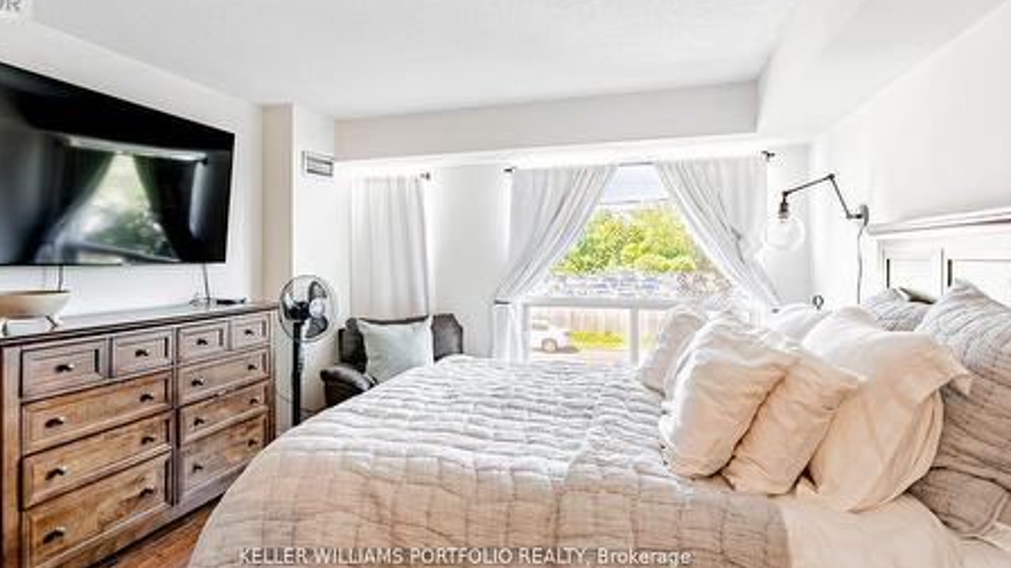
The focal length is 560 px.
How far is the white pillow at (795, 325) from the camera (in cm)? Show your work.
Edges: (765, 327), (826, 312)
Real size ≈ 25.0 cm
Size in pixels = √((826 - 765)² + (327 - 312)²) = 63 px
Distance = focal length × real size / size in pixels = 560 × 25.0 / 63 = 222.2 cm
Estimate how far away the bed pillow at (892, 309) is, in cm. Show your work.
Edges: (869, 297), (920, 323)
Real size ≈ 20.1 cm
Size in pixels = √((920 - 869)² + (323 - 297)²) = 57 px
Distance = focal length × real size / size in pixels = 560 × 20.1 / 57 = 197.5 cm
